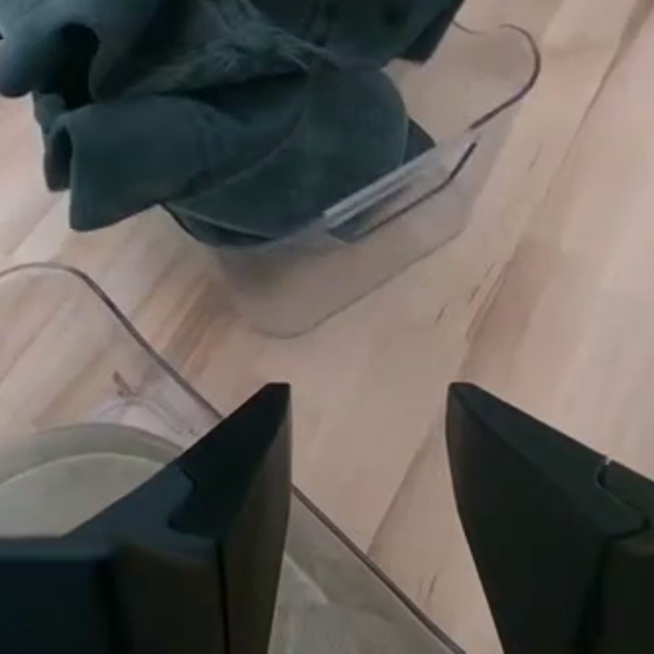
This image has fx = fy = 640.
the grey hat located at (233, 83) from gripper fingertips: 7.0 in
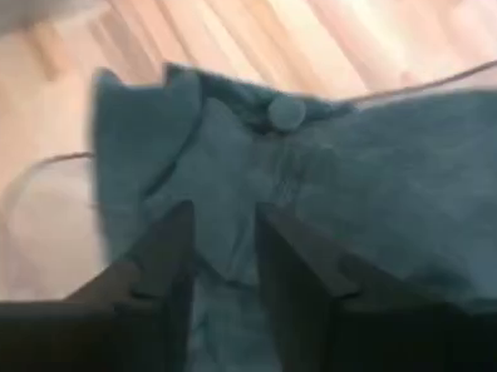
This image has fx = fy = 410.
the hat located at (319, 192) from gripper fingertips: 2.3 in
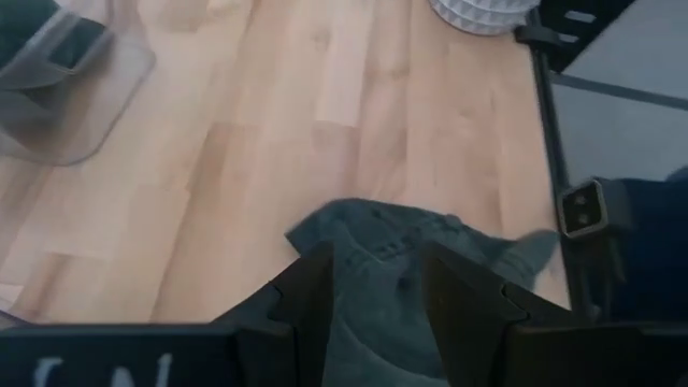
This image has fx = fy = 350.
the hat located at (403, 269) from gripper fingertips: 5.7 in
